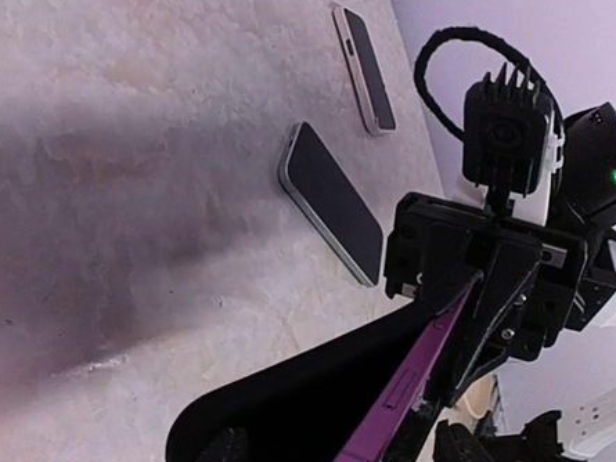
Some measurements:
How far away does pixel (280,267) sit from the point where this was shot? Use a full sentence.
In camera coordinates, pixel (280,267) has a depth of 32.6 centimetres.
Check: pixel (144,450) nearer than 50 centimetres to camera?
yes
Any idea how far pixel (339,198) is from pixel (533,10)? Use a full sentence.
Measured in 3D, the distance from pixel (339,198) to pixel (533,10) is 57.2 centimetres.
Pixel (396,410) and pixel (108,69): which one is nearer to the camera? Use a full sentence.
In the comparison between pixel (396,410) and pixel (108,69), the closer to the camera is pixel (396,410).
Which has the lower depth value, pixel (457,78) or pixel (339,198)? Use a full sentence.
The nearer to the camera, of pixel (457,78) and pixel (339,198), is pixel (339,198).
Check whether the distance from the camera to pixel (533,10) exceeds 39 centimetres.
yes
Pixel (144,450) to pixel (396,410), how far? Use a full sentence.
Measured point to point, pixel (144,450) and pixel (396,410) are 15.0 centimetres apart.
